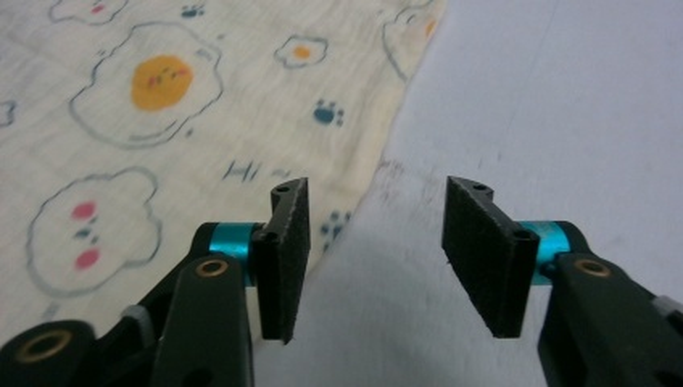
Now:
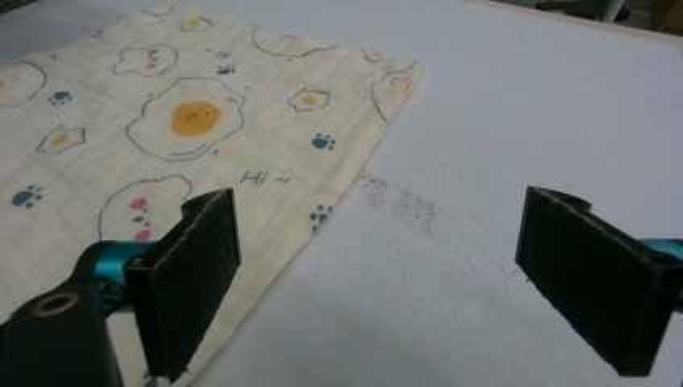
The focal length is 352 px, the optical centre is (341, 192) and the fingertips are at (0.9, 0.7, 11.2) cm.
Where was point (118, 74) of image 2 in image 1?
[57, 23]
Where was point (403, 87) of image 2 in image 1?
[424, 29]
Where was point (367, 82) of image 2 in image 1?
[376, 23]
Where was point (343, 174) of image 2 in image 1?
[362, 163]
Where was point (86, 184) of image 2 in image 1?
[12, 184]
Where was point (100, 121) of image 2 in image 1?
[35, 92]
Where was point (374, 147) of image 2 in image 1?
[393, 118]
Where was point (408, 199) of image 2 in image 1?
[432, 190]
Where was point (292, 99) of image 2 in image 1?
[279, 50]
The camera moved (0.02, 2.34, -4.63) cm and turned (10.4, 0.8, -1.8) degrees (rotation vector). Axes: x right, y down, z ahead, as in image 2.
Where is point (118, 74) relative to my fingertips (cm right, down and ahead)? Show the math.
In image 1: (57, 23)
Lens distortion: small
Without the rotation = (57, 23) rotated by (-10.4, -0.8, 1.8) degrees = (73, 87)
Parallax in x = 73 - 118 = -45 px
Pixels from centre = 73 - 341 = -268 px
Depth = (focal length × move right - pixels from centre × move ahead) / parallax = (352 × 0.02 - (-268) × (-4.63)) / (-45) = (7.04 - 1240.84) / (-45) = -1233.8 / (-45) = 27.4 cm
Right of the camera ≈ -17.6 cm
Down from the camera ≈ -9.3 cm
From the fingertips = (right, down, depth) - fingertips = (-17.6, -9.3, 27.4) - (0.9, 0.7, 11.2) = (-18.5, -10.0, 16.2) cm
Would the fingertips close on that exact spot? no
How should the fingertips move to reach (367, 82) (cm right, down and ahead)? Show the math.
In image 1: (376, 23)
Lens distortion: small
Without the rotation = (376, 23) rotated by (-10.4, -0.8, 1.8) degrees = (373, 97)
Parallax in y = 97 - 82 = 15 px
Pixels from centre = 97 - 192 = -95 px
Depth = (focal length × move down - pixels from centre × move ahead) / parallax = (352 × 2.34 - (-95) × (-4.63)) / 15 = (823.68 - 439.85) / 15 = 383.83 / 15 = 25.6 cm
Right of the camera = (x - centre x) × depth / focal length = (367 - 341) × 25.6 / 352 = 1.9 cm
Down from the camera = (y - centre y) × depth / focal length = (82 - 192) × 25.6 / 352 = -8.0 cm
From the fingertips = (right, down, depth) - fingertips = (1.9, -8.0, 25.6) - (0.9, 0.7, 11.2) = (1.0, -8.7, 14.4) cm
Would the fingertips close on that exact spot? no
